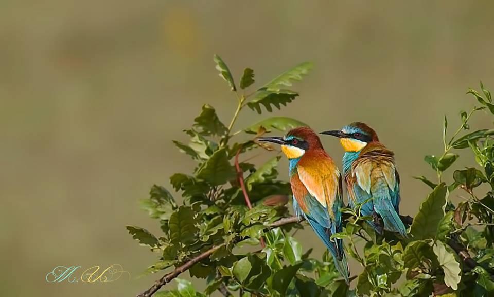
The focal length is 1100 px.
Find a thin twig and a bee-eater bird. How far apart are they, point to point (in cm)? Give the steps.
Thin twig: at (244, 188), depth ≈ 138.5 cm
Bee-eater bird: at (315, 188), depth ≈ 146.5 cm
Offset across the image ≈ 9.4 cm
Depth offset = 146.5 − 138.5 = 8.0 cm
Total distance = √(offset across the image² + depth offset²) = √(9.4² + 8.0²) = 12.3 cm
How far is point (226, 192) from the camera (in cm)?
139.8
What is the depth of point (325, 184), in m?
1.462
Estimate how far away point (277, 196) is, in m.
1.407
